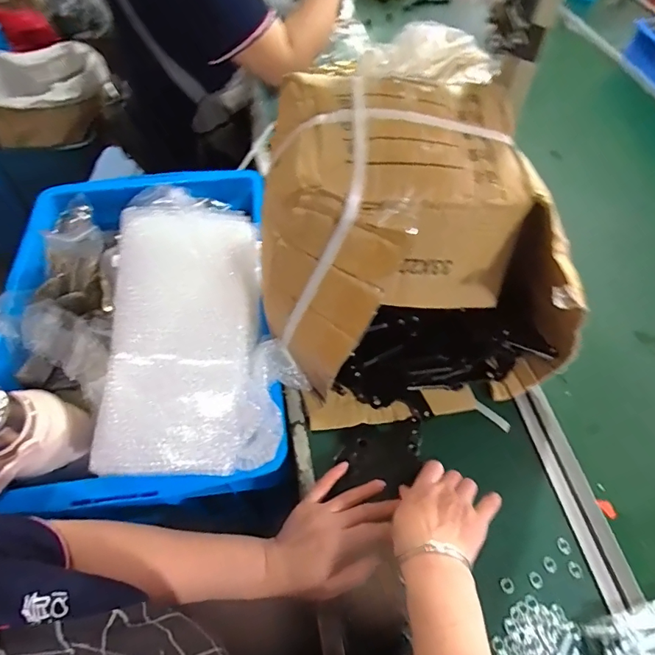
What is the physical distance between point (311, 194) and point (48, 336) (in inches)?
16.78

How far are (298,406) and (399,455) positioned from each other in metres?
0.141

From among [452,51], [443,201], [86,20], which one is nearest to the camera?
[443,201]

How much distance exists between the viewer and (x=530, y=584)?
46.4 centimetres

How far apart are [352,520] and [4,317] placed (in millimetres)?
518

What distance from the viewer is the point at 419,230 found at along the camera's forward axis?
0.413 metres

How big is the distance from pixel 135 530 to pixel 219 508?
5.10 inches

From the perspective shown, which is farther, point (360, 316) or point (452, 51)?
point (452, 51)

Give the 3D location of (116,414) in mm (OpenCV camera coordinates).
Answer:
(-229, 95, 490)

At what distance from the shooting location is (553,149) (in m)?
0.862

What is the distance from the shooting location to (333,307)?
45.7 centimetres

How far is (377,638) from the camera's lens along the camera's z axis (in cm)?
42.8

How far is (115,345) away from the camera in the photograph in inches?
20.46

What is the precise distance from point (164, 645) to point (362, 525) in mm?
223

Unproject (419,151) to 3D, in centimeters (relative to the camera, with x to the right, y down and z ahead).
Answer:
(8.2, -15.7, 40.1)

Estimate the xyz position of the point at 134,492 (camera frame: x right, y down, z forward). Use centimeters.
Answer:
(-20.8, 17.8, 48.6)

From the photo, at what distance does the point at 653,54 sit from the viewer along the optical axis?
1086 millimetres

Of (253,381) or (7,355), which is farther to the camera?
(7,355)

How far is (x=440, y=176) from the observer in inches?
15.84

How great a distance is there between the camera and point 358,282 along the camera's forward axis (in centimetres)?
43.1

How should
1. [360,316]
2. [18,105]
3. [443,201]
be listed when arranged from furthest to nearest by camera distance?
[18,105] → [360,316] → [443,201]

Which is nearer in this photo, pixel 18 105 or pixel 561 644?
pixel 561 644

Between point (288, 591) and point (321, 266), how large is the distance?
0.321 meters
